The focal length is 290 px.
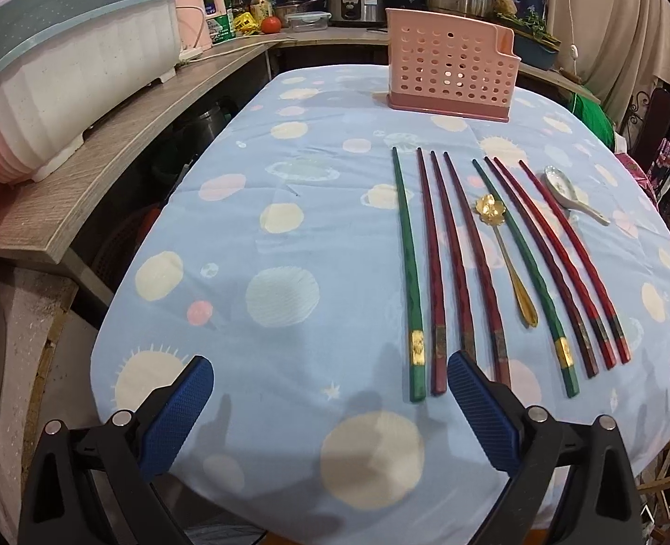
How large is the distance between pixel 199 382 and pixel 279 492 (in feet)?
0.241

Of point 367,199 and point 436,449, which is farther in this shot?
point 367,199

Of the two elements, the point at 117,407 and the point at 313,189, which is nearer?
the point at 117,407

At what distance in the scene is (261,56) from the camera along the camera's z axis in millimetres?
615

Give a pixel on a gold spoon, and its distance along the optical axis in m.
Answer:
[506, 257], 0.191 m

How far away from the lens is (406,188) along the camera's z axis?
23.9 cm

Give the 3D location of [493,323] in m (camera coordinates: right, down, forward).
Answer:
(0.099, 0.032, 0.160)

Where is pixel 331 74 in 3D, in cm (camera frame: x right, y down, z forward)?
(-0.4, -38.6, 46.8)

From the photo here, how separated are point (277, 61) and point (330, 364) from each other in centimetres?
95.5

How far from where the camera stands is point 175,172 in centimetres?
58.5

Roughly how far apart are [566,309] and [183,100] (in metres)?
0.448

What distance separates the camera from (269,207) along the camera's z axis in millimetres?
233

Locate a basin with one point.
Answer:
(59, 78)

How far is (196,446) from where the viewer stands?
0.414 ft

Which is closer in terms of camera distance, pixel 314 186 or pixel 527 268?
pixel 527 268

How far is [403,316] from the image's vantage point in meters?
0.170

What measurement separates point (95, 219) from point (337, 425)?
64.0 cm

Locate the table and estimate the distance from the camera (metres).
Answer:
(279, 248), 0.206 metres

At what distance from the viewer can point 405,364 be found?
15.2cm

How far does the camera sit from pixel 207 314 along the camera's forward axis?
0.579 ft
